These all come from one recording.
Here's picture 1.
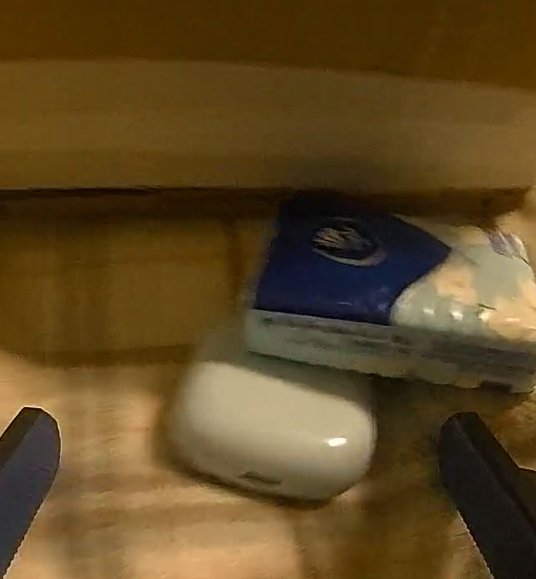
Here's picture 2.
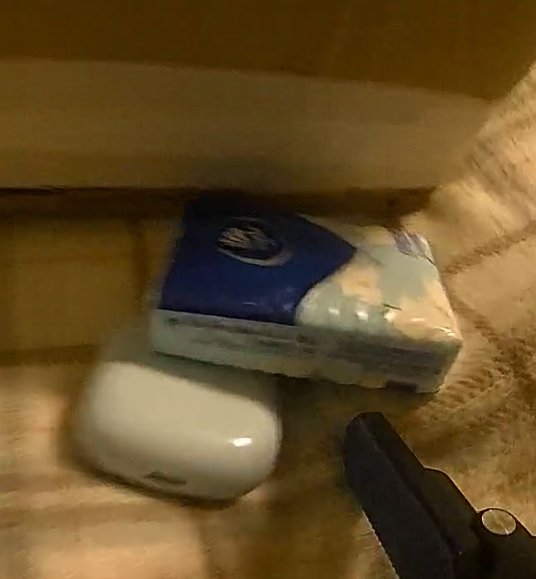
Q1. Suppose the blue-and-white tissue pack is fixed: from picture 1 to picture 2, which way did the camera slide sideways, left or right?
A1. right

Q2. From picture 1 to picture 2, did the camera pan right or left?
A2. right

